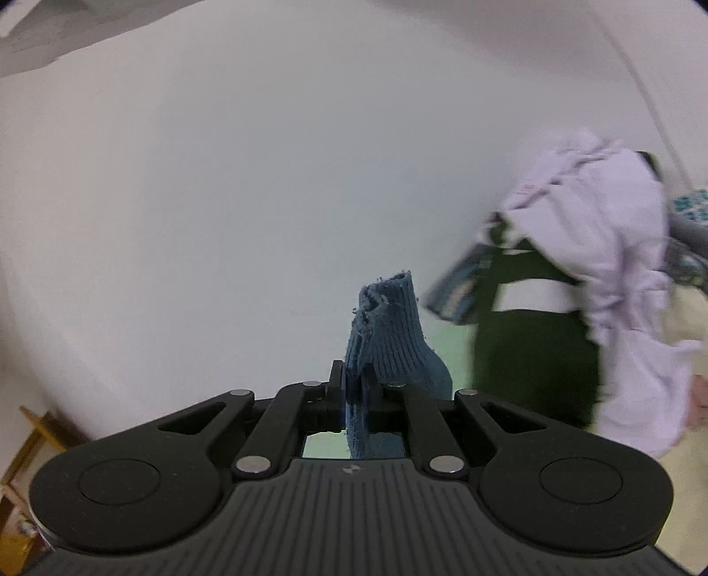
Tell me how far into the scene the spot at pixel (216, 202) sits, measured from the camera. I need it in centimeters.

It's roughly 50.7 cm from the lens.

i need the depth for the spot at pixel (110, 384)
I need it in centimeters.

About 96.1 cm from the camera.

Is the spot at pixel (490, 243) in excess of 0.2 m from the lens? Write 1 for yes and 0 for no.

1

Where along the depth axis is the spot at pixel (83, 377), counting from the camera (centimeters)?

Approximately 102.3 cm.

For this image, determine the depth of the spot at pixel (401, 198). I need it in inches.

17.9 in.

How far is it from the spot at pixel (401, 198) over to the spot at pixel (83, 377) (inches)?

Looks like 56.7 in.

